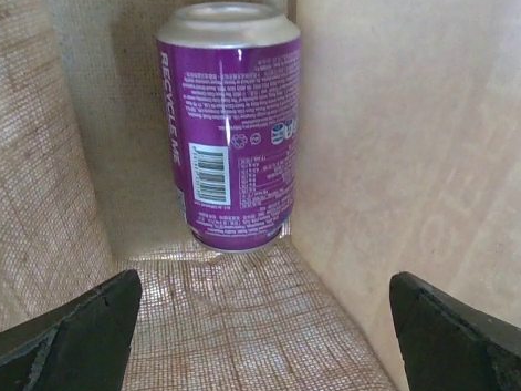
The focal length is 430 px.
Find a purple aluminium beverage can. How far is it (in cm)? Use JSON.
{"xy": [230, 54], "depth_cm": 17.4}
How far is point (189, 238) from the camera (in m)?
0.29
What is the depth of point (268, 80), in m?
0.18
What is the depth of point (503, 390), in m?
0.08
